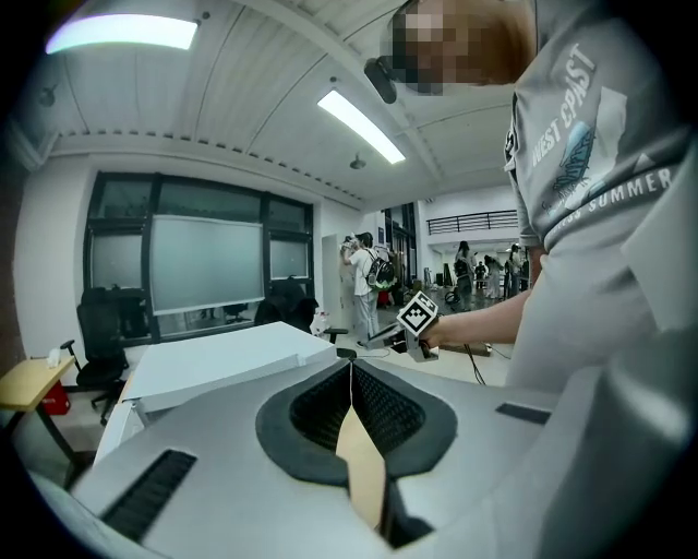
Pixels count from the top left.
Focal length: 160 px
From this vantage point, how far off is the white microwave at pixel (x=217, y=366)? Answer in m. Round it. Approx. 0.26 m
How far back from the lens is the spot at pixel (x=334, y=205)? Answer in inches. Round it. Approx. 129 in
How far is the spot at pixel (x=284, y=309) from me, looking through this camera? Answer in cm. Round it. Approx. 117 cm
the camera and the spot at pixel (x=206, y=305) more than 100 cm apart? Yes
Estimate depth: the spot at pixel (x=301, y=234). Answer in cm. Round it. Approx. 307 cm
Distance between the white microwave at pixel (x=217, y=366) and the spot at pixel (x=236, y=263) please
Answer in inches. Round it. Approx. 100 in
